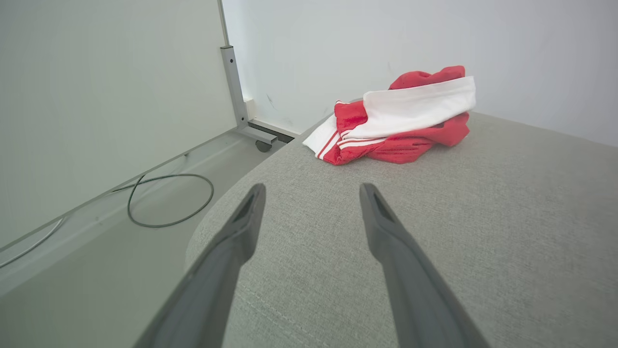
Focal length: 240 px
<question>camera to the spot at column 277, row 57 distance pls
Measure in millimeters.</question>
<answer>That's 844 millimeters.</answer>
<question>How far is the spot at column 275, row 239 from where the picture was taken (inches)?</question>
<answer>Looks like 9.3 inches.</answer>
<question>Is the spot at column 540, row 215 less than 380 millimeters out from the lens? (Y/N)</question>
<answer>Y</answer>
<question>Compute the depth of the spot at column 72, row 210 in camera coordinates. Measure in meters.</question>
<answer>Around 0.623 meters.</answer>
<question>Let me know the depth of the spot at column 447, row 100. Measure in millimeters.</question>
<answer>It's roughly 292 millimeters from the lens.</answer>
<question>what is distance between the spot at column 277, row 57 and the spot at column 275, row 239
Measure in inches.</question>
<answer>roughly 31.6 inches</answer>
